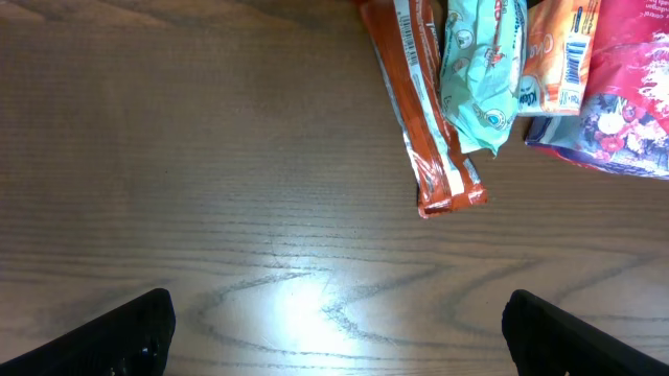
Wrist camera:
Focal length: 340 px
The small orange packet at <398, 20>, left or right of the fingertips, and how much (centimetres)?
right: 4.0 centimetres
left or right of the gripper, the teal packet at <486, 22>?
right
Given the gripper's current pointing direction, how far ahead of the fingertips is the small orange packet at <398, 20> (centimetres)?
17.0 centimetres
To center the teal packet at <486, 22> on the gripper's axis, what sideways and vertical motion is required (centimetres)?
right: 9.2 centimetres; up: 7.3 centimetres
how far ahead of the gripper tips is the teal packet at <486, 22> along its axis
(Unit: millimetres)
159 millimetres
